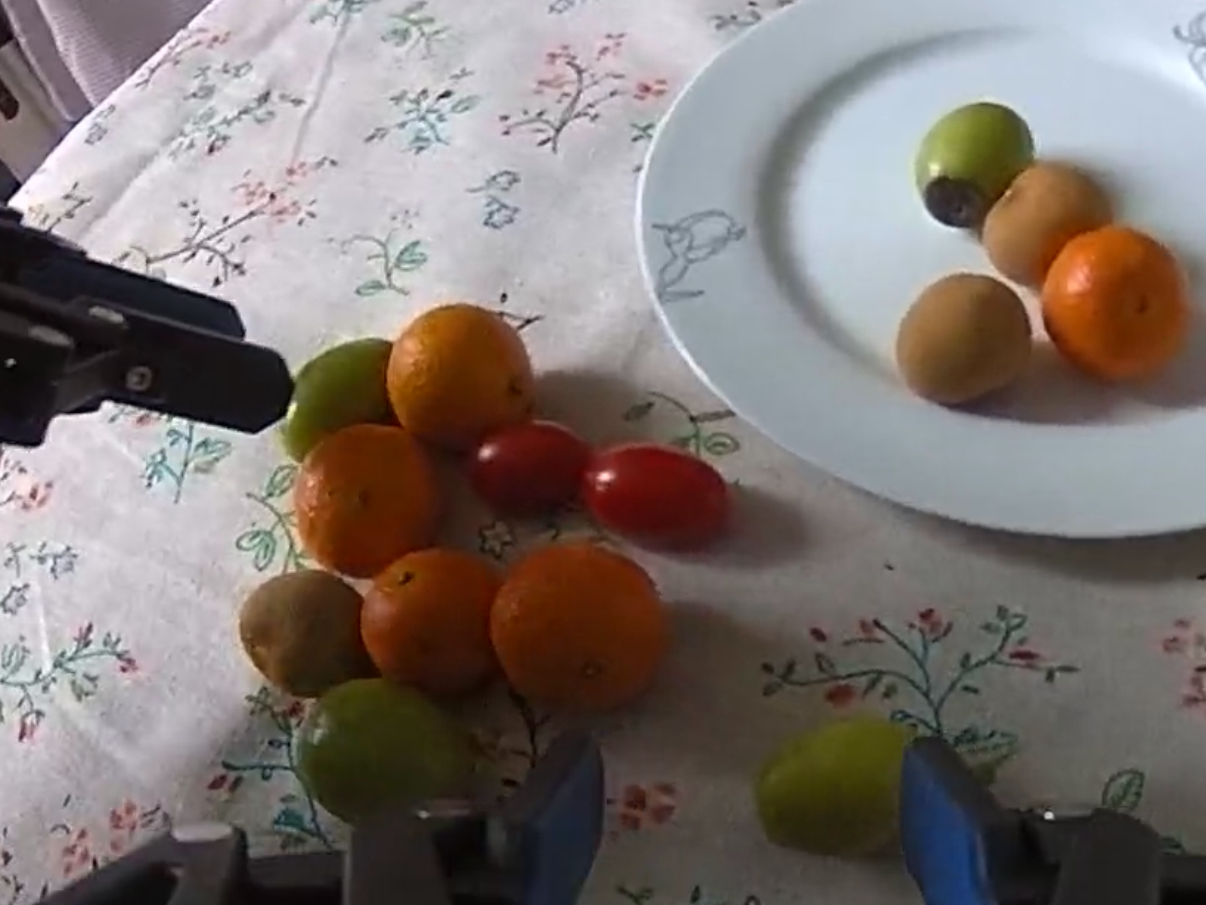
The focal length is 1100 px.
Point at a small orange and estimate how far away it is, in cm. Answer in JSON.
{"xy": [1116, 310], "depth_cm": 21.6}
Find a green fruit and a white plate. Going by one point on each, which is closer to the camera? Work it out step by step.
Green fruit: pixel (830, 790), depth ≈ 18.0 cm
White plate: pixel (788, 244), depth ≈ 26.8 cm
Comparison: 18.0 < 26.8
Closer to the camera: green fruit
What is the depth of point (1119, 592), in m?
0.210
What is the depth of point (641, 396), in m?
0.256
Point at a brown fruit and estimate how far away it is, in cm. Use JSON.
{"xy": [1051, 204], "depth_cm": 23.3}
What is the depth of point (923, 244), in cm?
26.4
